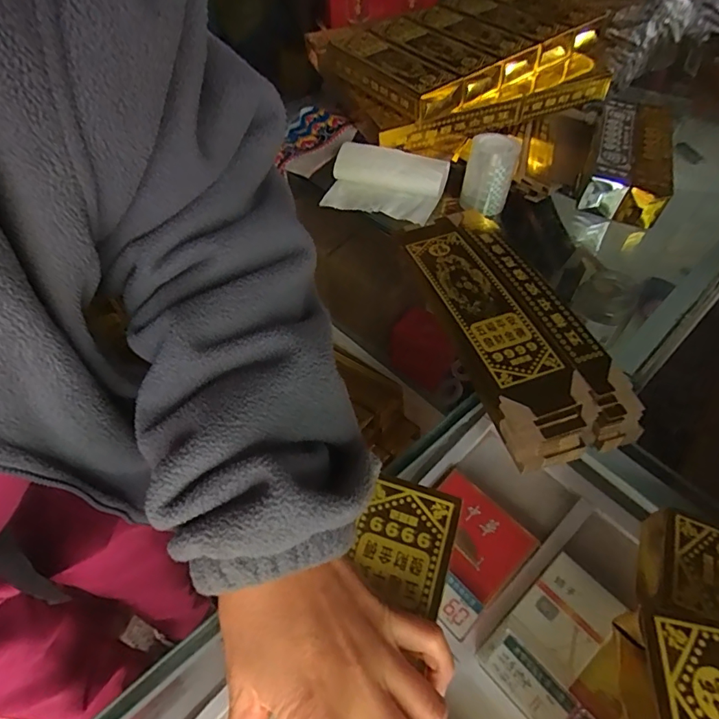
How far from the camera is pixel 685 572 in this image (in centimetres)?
26.6

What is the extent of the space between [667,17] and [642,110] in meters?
0.178

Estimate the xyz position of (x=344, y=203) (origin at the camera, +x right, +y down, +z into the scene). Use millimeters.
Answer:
(-17, -176, 526)

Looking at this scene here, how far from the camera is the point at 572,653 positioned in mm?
307

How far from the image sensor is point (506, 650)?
31.2 cm

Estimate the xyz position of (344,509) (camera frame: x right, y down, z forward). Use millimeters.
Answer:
(-7, 66, 207)

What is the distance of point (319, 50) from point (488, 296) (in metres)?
0.493

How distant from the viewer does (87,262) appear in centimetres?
21.8

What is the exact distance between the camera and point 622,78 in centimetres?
66.9

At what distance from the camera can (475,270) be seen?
1.369 ft

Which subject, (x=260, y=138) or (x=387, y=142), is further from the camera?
(x=387, y=142)

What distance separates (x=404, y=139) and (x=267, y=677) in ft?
1.769

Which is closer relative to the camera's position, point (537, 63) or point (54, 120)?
point (54, 120)

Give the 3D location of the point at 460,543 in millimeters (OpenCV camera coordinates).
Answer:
(76, 139, 353)

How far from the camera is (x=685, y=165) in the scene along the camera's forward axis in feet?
3.120

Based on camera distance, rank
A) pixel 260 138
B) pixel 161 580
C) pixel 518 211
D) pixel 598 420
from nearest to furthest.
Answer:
pixel 260 138 → pixel 598 420 → pixel 161 580 → pixel 518 211

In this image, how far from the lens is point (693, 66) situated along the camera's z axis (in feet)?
2.414

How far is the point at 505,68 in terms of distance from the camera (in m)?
0.560

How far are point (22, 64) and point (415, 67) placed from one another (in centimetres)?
50.2

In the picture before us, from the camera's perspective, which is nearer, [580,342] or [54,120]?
[54,120]

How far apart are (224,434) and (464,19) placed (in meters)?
0.651

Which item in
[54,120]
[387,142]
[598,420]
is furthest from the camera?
[387,142]

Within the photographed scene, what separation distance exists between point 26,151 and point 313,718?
24.9cm
